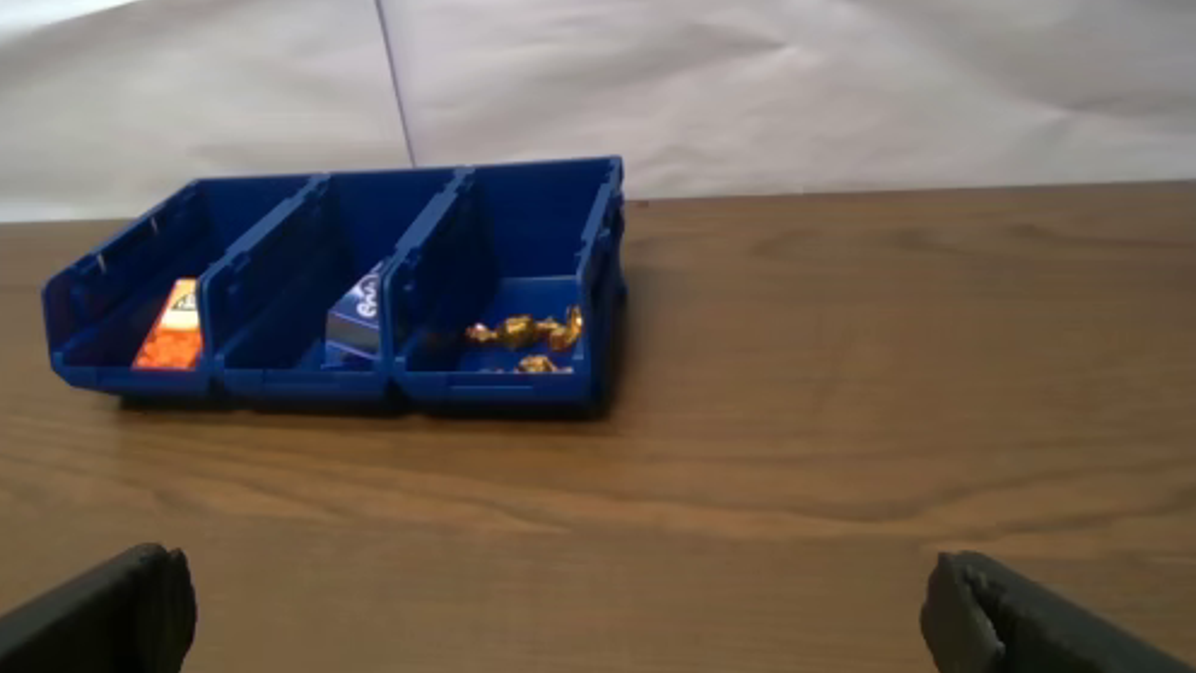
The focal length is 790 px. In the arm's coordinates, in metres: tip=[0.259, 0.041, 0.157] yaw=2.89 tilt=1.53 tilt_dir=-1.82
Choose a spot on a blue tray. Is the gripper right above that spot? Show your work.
Blue tray: pixel (493, 235)
Spot straight below the gripper: below the picture
Error right in the picture ~ -0.071 m
Error up in the picture ~ 0.385 m
Picture right, in the arm's axes = (cos(yaw), sin(yaw)) = (cos(2.89), sin(2.89)) = (-0.969, 0.249)
Picture up, in the arm's axes = (-sin(yaw), cos(yaw)) = (-0.249, -0.969)
Move = error right * picture right + error up * picture up = -0.071 * (-0.969, 0.249) + 0.385 * (-0.249, -0.969) = (-0.027, -0.391) m
New position = tip + move = (0.259, 0.041) + (-0.027, -0.391) = (0.232, -0.350) m
Distance to move = sqrt((-0.027)**2 + (-0.391)**2) = 0.392 m
Lined up (within 0.02 m)? 0.392 >= 0.02, so no
